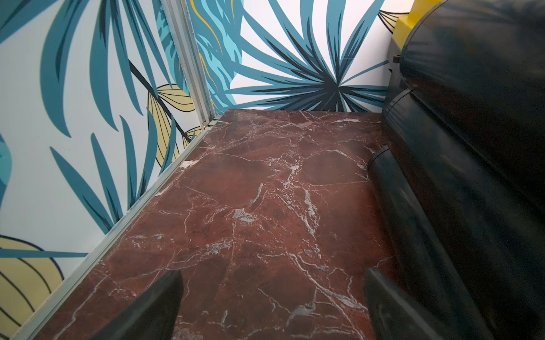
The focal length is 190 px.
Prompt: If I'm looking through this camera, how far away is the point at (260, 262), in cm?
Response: 19.7

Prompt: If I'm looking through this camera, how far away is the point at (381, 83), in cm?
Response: 38.4

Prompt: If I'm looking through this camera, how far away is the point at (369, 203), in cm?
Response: 24.2

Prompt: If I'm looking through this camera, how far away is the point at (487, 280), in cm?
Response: 9.3

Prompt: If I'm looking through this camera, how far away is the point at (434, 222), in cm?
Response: 13.1

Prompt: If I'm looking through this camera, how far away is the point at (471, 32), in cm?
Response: 11.3

